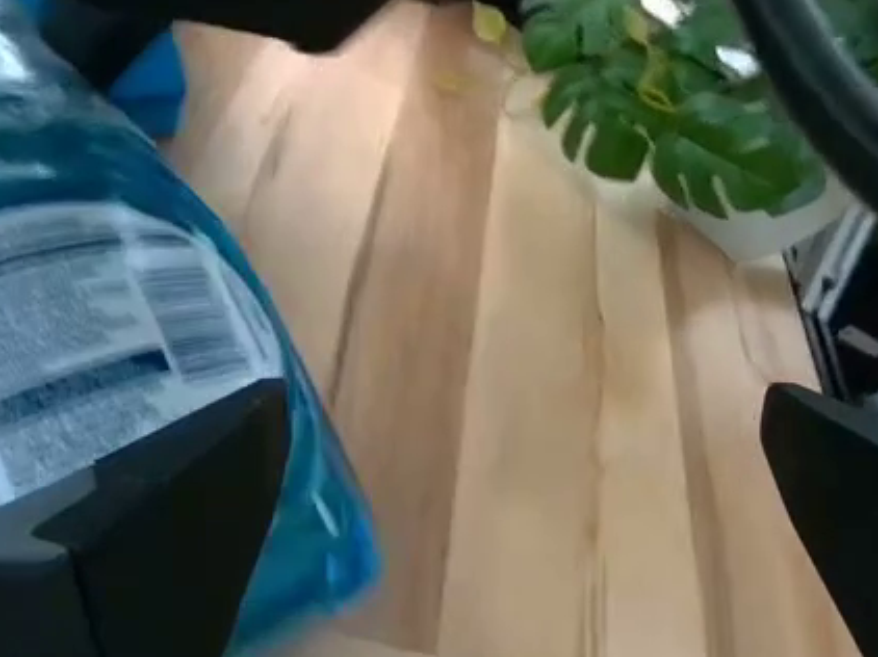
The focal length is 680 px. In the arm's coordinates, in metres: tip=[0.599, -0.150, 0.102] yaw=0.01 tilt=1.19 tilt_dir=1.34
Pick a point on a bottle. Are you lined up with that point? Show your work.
Bottle: pixel (48, 314)
Where the gripper would land, going straight down: (345, 587)
Gap right in the picture ≈ -0.076 m
Gap up in the picture ≈ 0.014 m
Picture right, in the arm's axes = (cos(yaw), sin(yaw)) = (cos(0.01), sin(0.01)) = (1.000, 0.010)
Picture up, in the arm's axes = (-sin(yaw), cos(yaw)) = (-0.010, 1.000)
Move = gap right * picture right + gap up * picture up = -0.076 * (1.000, 0.010) + 0.014 * (-0.010, 1.000) = (-0.076, 0.013) m
New position = tip + move = (0.599, -0.150) + (-0.076, 0.013) = (0.523, -0.137) m
Length of the move = sqrt((-0.076)^2 + 0.013^2) = 0.077 m
Lined up (within 0.02 m)? 0.077 >= 0.02, so no
